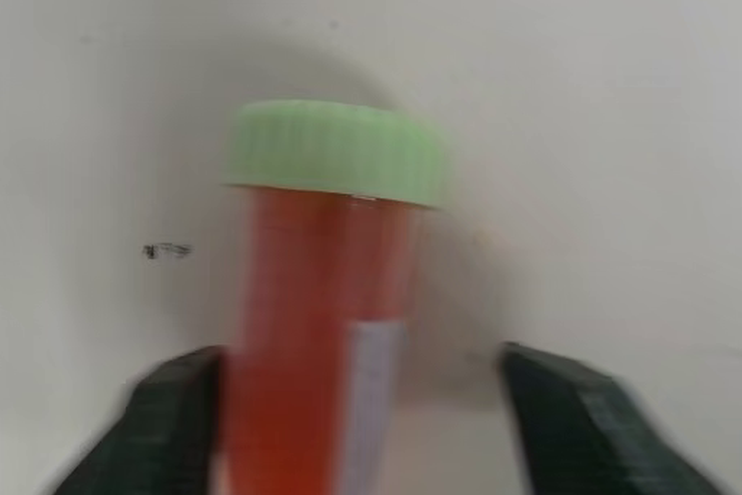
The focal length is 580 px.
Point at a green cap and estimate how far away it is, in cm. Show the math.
Pixel: (292, 144)
Edge pixels: (334, 191), (344, 105)
Size in the image = sqrt((344 - 334)^2 + (191 - 105)^2) = 87 px
Real size: about 1.2 cm
Distance from the camera = focal length * real size / size in the image = 580 * 1.2 / 87 = 8.0 cm
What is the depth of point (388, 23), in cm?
10.2
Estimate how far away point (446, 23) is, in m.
0.100
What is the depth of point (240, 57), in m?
0.104
